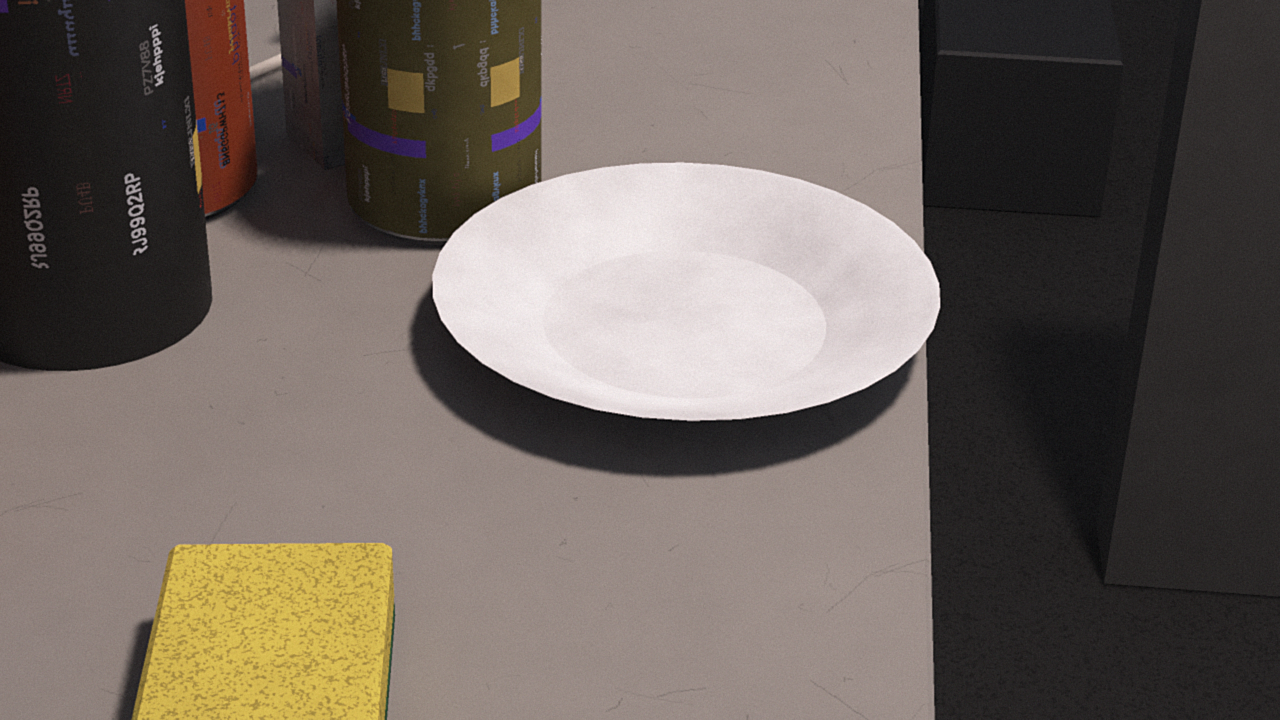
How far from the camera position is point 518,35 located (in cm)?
79.3

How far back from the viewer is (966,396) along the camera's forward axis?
8.109ft

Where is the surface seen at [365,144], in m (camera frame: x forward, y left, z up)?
(0.812, 0.100, 0.079)

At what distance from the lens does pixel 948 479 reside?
2336mm

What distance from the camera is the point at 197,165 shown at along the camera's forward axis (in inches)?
29.77

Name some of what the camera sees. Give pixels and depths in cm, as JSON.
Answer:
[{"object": "plate", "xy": [686, 291], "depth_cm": 79.4}]

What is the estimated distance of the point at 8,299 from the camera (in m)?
0.736

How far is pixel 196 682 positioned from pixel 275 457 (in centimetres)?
14.2

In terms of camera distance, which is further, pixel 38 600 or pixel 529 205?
pixel 529 205

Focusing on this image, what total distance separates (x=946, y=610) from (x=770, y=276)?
1396mm

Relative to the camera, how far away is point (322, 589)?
61.0 cm

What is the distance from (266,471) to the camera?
702 mm

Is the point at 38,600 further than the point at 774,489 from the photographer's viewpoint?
No

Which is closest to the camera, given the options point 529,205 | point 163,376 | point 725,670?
point 725,670

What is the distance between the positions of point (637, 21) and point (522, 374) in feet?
1.074

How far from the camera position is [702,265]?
810mm

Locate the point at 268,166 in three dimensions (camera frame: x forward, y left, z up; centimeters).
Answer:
(87.7, 14.6, 7.6)

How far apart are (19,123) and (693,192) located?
0.253 meters
